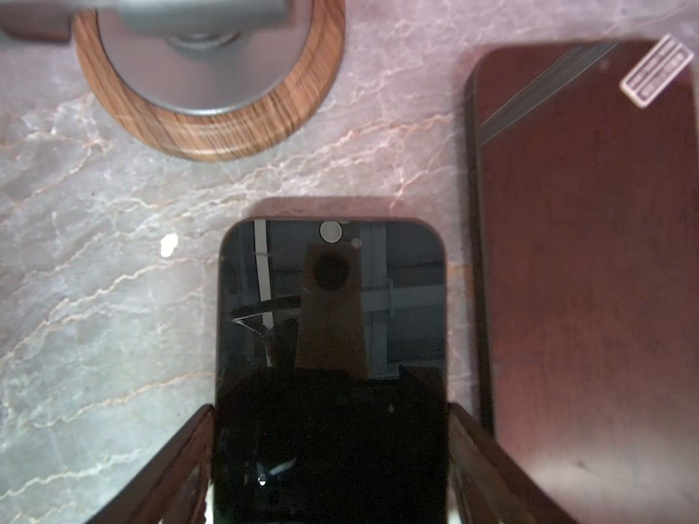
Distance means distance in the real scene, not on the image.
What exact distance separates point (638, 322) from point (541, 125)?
0.217 feet

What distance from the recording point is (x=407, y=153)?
0.11 m

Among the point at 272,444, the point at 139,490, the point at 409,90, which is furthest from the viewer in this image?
the point at 409,90

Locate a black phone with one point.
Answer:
(329, 318)

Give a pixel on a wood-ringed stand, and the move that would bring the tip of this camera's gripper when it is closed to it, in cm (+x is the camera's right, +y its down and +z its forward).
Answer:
(207,91), offset (-3.8, -10.1, -0.2)

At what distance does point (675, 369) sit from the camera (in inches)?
4.02

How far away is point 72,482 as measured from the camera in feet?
0.30

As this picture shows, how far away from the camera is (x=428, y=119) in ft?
0.35

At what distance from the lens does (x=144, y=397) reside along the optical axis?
9.5cm

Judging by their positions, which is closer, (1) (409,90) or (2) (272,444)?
(2) (272,444)

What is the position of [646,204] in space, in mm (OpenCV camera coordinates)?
(95, -18, 103)

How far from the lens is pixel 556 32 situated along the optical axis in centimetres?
11.3

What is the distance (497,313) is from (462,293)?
0.01 meters

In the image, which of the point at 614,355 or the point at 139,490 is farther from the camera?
the point at 614,355

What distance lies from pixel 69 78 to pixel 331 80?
0.310ft

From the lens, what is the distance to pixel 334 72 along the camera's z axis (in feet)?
0.34

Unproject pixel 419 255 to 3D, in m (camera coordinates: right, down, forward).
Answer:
(0.021, -0.002, 0.094)

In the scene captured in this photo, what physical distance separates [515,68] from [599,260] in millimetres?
65

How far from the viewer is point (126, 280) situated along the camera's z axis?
9.6 cm
